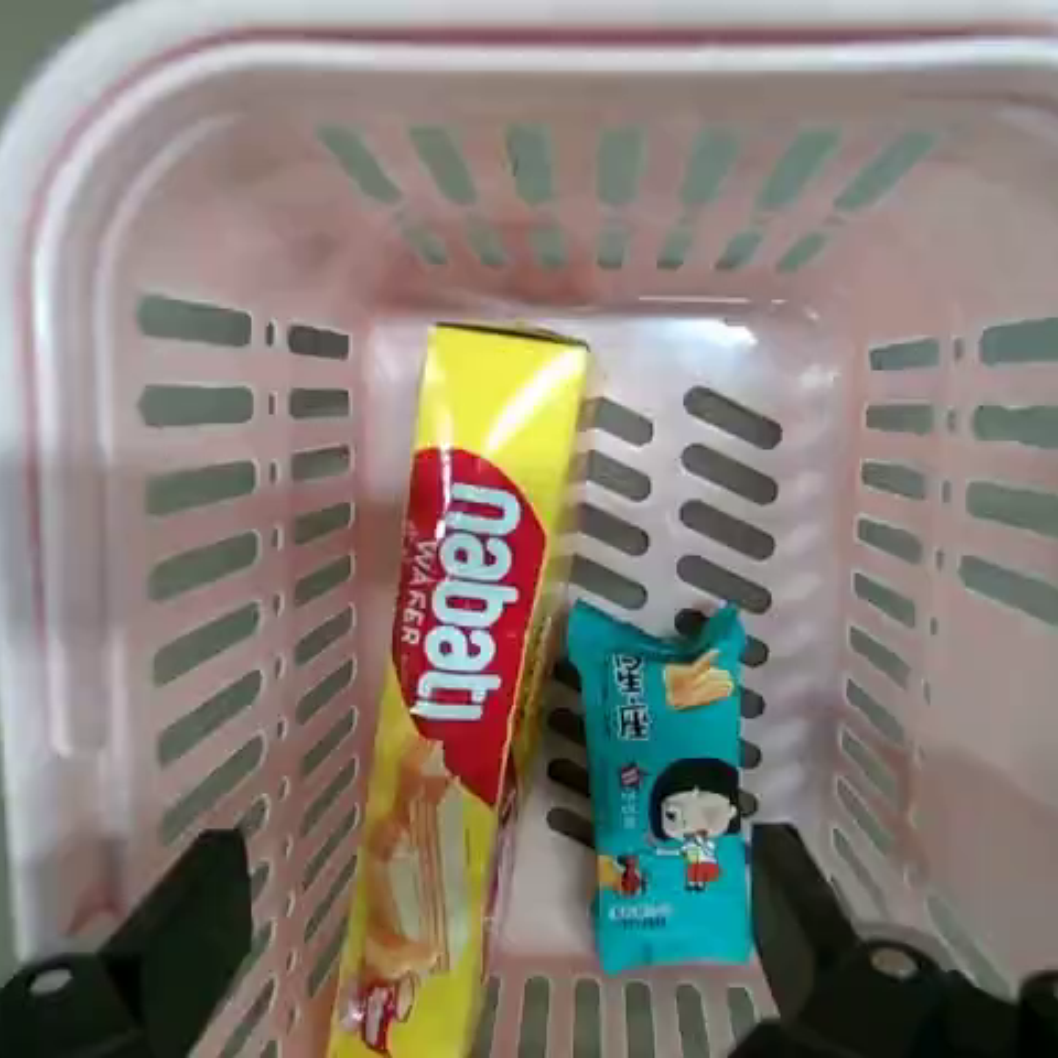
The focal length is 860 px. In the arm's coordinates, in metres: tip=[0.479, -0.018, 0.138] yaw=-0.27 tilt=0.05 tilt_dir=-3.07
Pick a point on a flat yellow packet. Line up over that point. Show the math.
Flat yellow packet: at (455, 728)
Going straight down, the gripper lands at: (530, 720)
Error right in the picture ≈ -0.016 m
Error up in the picture ≈ 0.005 m
Picture right, in the arm's axes = (cos(yaw), sin(yaw)) = (cos(-0.27), sin(-0.27)) = (0.964, -0.267)
Picture up, in the arm's axes = (-sin(yaw), cos(yaw)) = (0.267, 0.964)
Move = error right · picture right + error up · picture up = -0.016 · (0.964, -0.267) + 0.005 · (0.267, 0.964) = (-0.014, 0.009) m
New position = tip + move = (0.479, -0.018) + (-0.014, 0.009) = (0.465, -0.009) m
Distance to move = √((-0.014)² + 0.009²) = 0.017 m
Lined up to begin with (within 0.02 m)? 0.017 < 0.02, so yes
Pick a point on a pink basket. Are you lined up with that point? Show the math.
Pink basket: at (45, 444)
Going straight down, the gripper lands at: (530, 720)
Error right in the picture ≈ -0.070 m
Error up in the picture ≈ 0.072 m
Picture right, in the arm's axes = (cos(yaw), sin(yaw)) = (cos(-0.27), sin(-0.27)) = (0.964, -0.267)
Picture up, in the arm's axes = (-sin(yaw), cos(yaw)) = (0.267, 0.964)
Move = error right · picture right + error up · picture up = -0.070 · (0.964, -0.267) + 0.072 · (0.267, 0.964) = (-0.048, 0.088) m
New position = tip + move = (0.479, -0.018) + (-0.048, 0.088) = (0.431, 0.070) m
Distance to move = √((-0.048)² + 0.088²) = 0.100 m
Lined up (within 0.02 m)? 0.100 ≥ 0.02, so no
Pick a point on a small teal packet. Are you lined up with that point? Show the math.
Small teal packet: at (666, 787)
Going straight down, the gripper lands at: (530, 720)
Error right in the picture ≈ 0.037 m
Error up in the picture ≈ -0.036 m
Picture right, in the arm's axes = (cos(yaw), sin(yaw)) = (cos(-0.27), sin(-0.27)) = (0.964, -0.267)
Picture up, in the arm's axes = (-sin(yaw), cos(yaw)) = (0.267, 0.964)
Move = error right · picture right + error up · picture up = 0.037 · (0.964, -0.267) + (-0.036) · (0.267, 0.964) = (0.026, -0.045) m
New position = tip + move = (0.479, -0.018) + (0.026, -0.045) = (0.505, -0.063) m
Distance to move = √(0.026² + (-0.045)²) = 0.052 m
Lined up (within 0.02 m)? 0.052 ≥ 0.02, so no
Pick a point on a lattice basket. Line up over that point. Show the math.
Lattice basket: at (109, 131)
Going straight down, the gripper lands at: (530, 720)
Error right in the picture ≈ -0.055 m
Error up in the picture ≈ 0.117 m
Picture right, in the arm's axes = (cos(yaw), sin(yaw)) = (cos(-0.27), sin(-0.27)) = (0.964, -0.267)
Picture up, in the arm's axes = (-sin(yaw), cos(yaw)) = (0.267, 0.964)
Move = error right · picture right + error up · picture up = -0.055 · (0.964, -0.267) + 0.117 · (0.267, 0.964) = (-0.022, 0.127) m
New position = tip + move = (0.479, -0.018) + (-0.022, 0.127) = (0.457, 0.109) m
Distance to move = √((-0.022)² + 0.127²) = 0.129 m
Lined up to begin with (within 0.02 m)? 0.129 ≥ 0.02, so no
